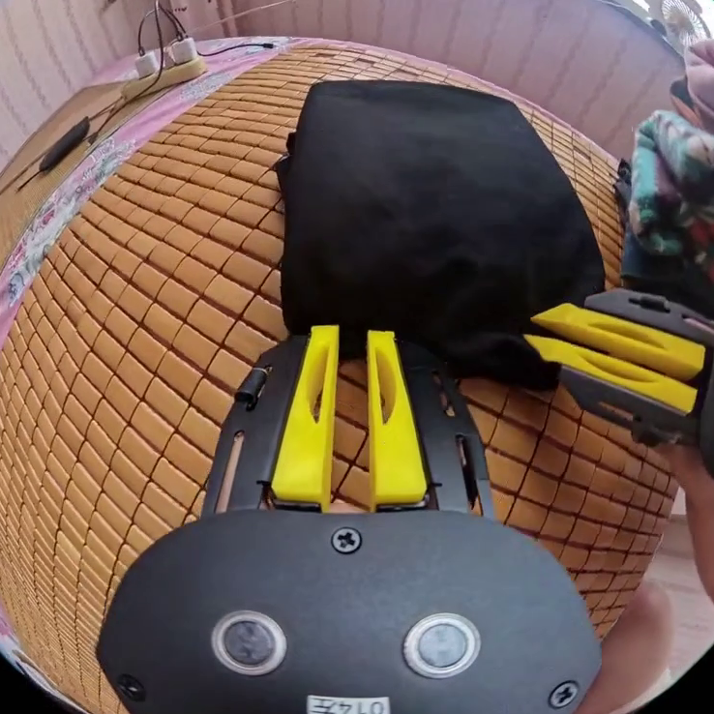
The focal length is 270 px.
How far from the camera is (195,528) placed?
48mm

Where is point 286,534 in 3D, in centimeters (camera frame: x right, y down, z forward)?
(-1.5, 3.8, 5.0)

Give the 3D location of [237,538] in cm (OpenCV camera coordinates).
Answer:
(-2.5, 3.9, 4.8)

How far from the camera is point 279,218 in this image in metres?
0.204

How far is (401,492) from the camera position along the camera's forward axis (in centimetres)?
6.6

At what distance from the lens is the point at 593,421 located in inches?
6.79

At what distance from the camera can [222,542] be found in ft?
0.153

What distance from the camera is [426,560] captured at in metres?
0.046

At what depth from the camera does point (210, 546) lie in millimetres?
45

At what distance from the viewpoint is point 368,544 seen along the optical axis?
4.9 cm

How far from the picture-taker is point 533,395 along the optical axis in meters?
0.175
